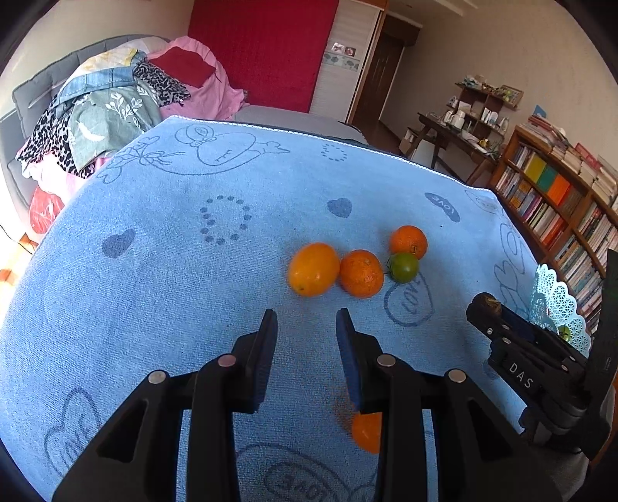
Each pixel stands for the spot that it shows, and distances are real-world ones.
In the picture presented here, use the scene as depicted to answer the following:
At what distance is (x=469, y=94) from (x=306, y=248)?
113.93 inches

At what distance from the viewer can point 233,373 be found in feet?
0.215

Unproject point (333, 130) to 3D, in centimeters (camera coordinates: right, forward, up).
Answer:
(21.0, 167.5, 97.1)

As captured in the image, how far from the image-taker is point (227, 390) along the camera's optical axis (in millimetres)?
60

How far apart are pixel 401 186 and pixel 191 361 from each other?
37.2 centimetres

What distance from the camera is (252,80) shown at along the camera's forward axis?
7.325ft

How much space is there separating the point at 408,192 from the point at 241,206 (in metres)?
0.265

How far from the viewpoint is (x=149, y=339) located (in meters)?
0.125

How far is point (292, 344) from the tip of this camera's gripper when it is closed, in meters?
0.036

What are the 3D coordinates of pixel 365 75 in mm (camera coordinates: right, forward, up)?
(811, 2514, 2475)

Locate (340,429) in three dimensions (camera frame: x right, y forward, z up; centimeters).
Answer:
(2.1, 12.1, -11.1)

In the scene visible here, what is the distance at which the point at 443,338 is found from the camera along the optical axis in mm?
184

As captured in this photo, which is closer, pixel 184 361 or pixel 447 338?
pixel 184 361

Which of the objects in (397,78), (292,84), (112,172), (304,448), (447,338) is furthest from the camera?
(397,78)

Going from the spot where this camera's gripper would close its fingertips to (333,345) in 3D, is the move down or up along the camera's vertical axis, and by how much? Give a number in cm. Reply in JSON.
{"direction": "down", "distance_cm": 2.9}

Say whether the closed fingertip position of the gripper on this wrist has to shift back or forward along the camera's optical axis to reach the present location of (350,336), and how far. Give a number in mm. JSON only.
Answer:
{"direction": "back", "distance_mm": 44}

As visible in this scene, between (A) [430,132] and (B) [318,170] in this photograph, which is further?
(A) [430,132]

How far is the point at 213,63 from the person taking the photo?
128.2 centimetres

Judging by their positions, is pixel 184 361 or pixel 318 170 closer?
pixel 184 361

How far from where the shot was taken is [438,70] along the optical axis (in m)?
2.343

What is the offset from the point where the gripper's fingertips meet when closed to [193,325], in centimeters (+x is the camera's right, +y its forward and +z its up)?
(-7.5, 1.1, -1.2)

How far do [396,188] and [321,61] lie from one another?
10.320 ft

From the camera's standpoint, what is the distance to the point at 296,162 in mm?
316

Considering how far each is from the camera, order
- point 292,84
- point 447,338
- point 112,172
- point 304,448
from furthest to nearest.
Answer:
point 292,84 > point 112,172 > point 447,338 > point 304,448

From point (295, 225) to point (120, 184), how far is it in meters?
0.216

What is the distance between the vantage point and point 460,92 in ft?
6.420
